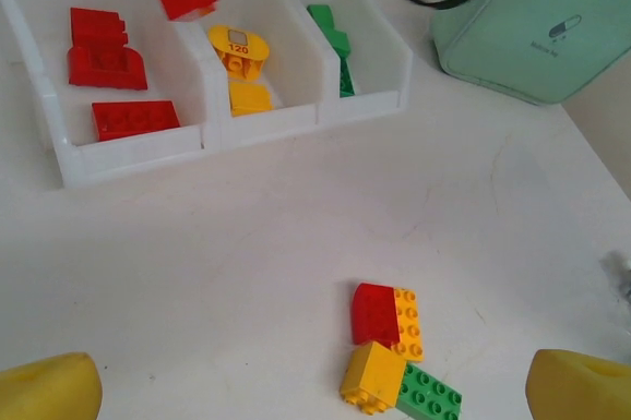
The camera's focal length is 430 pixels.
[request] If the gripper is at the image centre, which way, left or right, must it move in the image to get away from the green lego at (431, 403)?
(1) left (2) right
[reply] 1
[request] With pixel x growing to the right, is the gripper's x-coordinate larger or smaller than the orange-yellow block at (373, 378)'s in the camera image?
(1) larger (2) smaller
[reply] 2
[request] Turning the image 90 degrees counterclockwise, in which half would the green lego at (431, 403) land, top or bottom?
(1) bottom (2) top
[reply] 2
